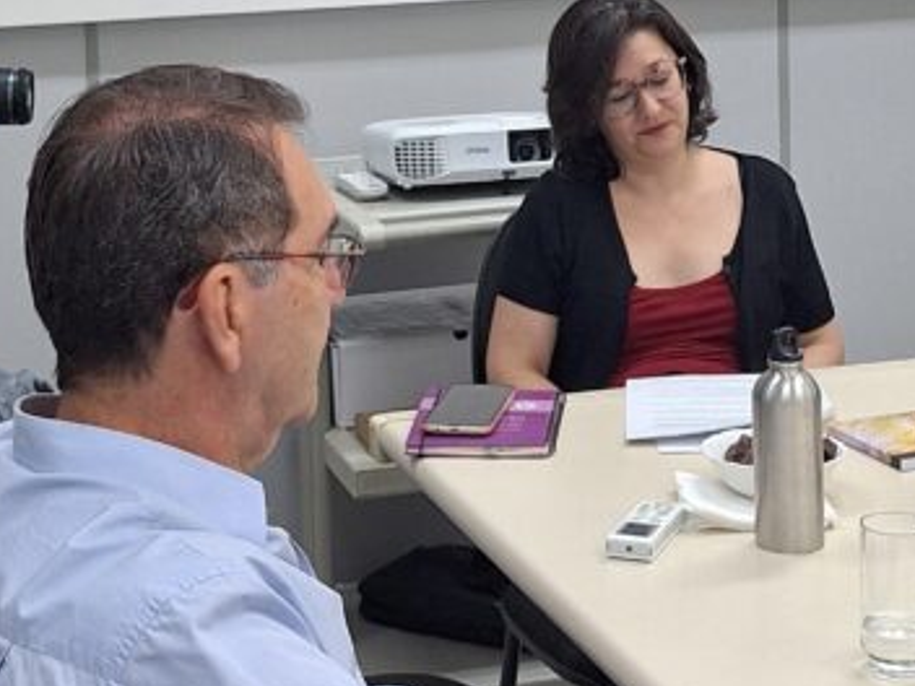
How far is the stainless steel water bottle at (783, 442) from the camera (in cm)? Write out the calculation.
Endpoints: (789, 330), (787, 556)
Physical size ≈ 23.5 cm
Size in the image = sqrt((789 - 787)^2 + (556 - 330)^2) = 226 px
Focal length ≈ 2540 px
Distance = focal length * physical size / size in the image = 2540 * 23.5 / 226 = 264.1 cm
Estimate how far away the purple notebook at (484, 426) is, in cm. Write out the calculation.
Endpoints: (411, 421), (560, 421)
Physical size ≈ 18.4 cm
Size in the image = 560 - 411 = 149 px
Distance = focal length * physical size / size in the image = 2540 * 18.4 / 149 = 313.7 cm
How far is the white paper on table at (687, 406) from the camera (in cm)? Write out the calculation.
Endpoints: (622, 412), (752, 405)
Physical size ≈ 16.3 cm
Size in the image = sqrt((752 - 622)^2 + (412 - 405)^2) = 130 px
Distance = focal length * physical size / size in the image = 2540 * 16.3 / 130 = 318.5 cm
